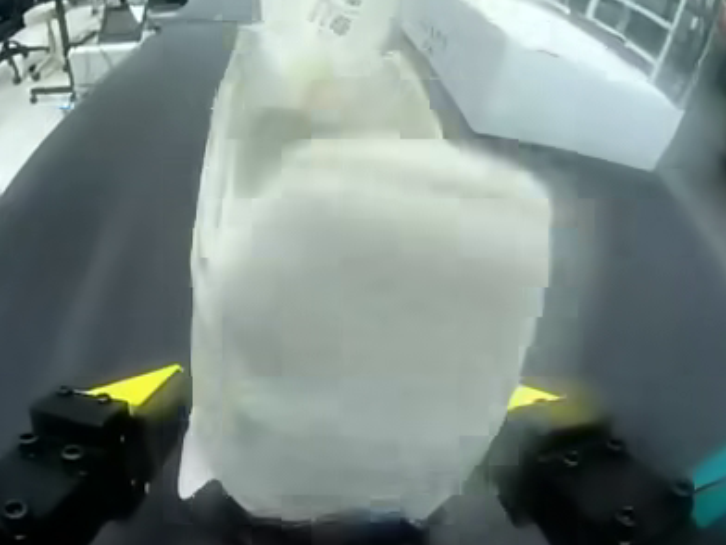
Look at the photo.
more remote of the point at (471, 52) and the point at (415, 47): The point at (415, 47)
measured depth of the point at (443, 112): 36.4 centimeters
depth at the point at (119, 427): 6.5 centimeters
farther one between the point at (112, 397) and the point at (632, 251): The point at (632, 251)
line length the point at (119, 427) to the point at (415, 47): 55.4 centimeters
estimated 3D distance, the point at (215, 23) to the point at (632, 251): 58.7 centimeters
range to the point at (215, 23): 45.1 centimeters
